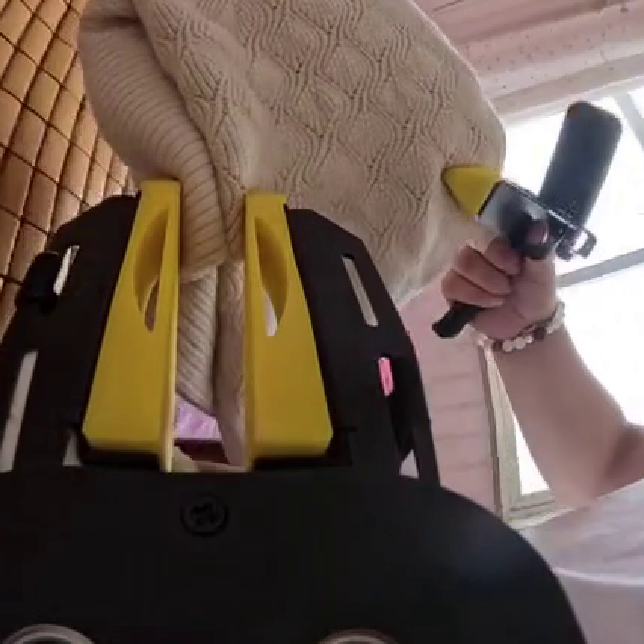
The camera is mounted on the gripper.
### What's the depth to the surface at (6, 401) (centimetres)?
6.1

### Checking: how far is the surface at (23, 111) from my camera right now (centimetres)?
19.0

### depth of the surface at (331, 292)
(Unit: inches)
3.6

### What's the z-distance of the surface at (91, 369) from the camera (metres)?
0.068

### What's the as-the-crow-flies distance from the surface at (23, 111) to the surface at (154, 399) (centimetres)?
23.4

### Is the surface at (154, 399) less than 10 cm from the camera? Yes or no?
yes

